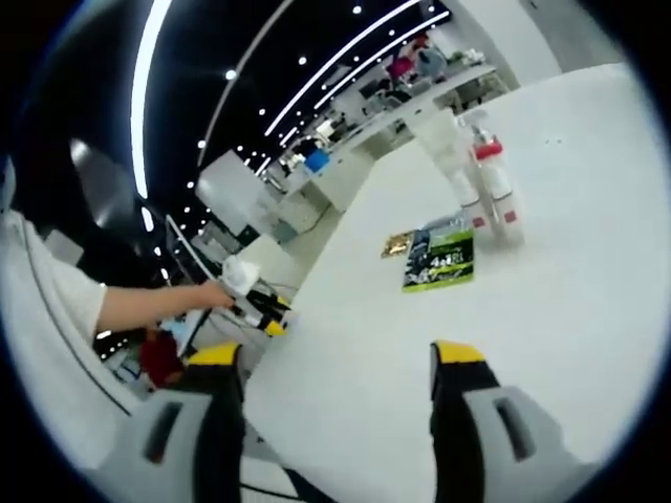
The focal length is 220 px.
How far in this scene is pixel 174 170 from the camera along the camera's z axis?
302.5cm

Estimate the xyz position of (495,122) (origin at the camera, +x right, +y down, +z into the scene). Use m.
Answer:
(0.490, -0.393, 0.460)

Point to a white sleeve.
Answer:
(67, 302)

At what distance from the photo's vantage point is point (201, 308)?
1.299ft

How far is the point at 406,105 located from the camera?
258.5cm

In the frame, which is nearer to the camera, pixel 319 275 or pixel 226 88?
pixel 319 275

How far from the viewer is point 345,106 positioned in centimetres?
445.9

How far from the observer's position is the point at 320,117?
14.922 ft

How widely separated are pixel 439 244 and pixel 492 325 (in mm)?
177

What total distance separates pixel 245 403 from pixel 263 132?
210.41 inches

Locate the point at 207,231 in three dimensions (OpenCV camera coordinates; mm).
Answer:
(-3076, -423, 4553)

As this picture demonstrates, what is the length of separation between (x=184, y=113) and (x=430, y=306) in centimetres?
356.4

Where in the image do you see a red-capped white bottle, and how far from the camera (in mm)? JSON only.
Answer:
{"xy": [493, 184], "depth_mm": 190}

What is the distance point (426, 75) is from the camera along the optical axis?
2517mm

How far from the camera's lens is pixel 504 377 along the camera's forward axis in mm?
132

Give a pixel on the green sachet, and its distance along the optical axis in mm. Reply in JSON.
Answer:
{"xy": [440, 257], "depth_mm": 315}

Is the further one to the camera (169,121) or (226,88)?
(226,88)

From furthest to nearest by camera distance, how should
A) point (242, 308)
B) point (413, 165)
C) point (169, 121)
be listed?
point (169, 121), point (413, 165), point (242, 308)

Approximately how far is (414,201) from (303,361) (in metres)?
0.427

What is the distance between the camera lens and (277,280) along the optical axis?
6.722ft
